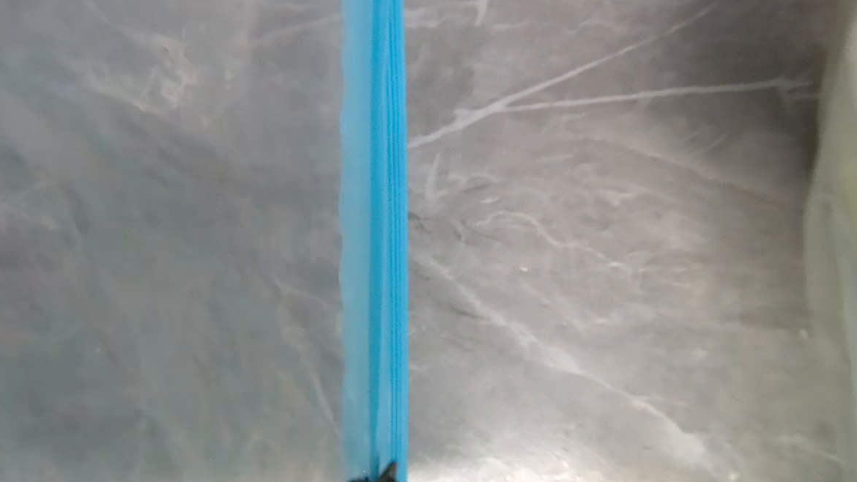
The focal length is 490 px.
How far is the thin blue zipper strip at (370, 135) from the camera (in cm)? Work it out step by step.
Actual size ≈ 1.8 cm
Endpoints: (341, 135), (406, 135)
Size in the image = 406 - 341 = 65 px
Distance from the camera = focal length * actual size / size in the image = 490 * 1.8 / 65 = 13.6 cm
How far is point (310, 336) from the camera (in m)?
0.14
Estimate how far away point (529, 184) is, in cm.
13.7
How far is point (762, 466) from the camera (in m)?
0.13
